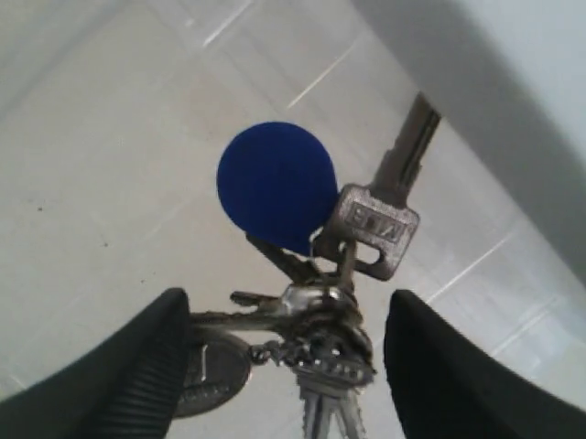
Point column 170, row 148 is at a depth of 26.1 cm.
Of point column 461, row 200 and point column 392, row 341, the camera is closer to point column 392, row 341.
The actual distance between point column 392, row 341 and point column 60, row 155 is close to 21.5 cm.
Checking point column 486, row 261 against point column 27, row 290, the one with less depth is point column 27, row 290.
